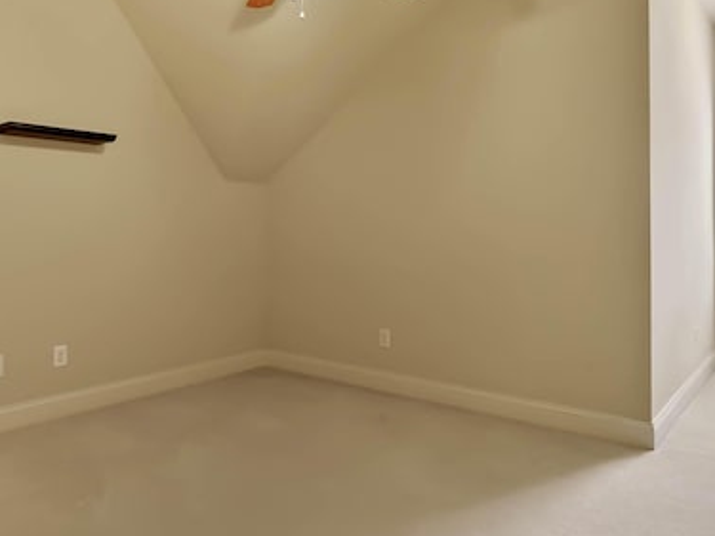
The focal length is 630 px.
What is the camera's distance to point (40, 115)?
342cm

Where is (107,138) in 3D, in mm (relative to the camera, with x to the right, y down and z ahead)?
(-1495, -777, 3683)

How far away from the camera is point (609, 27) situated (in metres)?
3.24

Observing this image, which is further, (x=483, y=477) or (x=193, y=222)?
(x=193, y=222)

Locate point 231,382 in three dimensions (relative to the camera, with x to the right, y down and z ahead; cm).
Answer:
(-88, 78, 446)

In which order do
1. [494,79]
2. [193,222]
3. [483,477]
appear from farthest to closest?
[193,222] → [494,79] → [483,477]

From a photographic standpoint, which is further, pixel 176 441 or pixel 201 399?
pixel 201 399

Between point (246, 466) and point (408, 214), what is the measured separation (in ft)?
6.20

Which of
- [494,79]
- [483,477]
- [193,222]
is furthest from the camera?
[193,222]

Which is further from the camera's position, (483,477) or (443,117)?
(443,117)

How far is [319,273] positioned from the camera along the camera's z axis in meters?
4.63

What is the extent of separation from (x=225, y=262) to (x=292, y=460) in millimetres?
1941

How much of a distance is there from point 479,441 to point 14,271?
2639mm

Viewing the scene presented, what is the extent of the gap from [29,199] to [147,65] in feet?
3.74

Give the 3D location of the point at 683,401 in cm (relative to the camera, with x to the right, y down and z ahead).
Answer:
(193, 78, 392)

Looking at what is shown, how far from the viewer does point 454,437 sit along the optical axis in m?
3.42

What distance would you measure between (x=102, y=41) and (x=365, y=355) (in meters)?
2.63

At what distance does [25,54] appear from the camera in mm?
3324

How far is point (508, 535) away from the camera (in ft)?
7.87

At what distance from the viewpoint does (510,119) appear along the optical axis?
3628 mm

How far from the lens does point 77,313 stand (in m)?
3.73

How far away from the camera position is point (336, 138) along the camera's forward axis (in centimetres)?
442

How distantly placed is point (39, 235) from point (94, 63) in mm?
1064
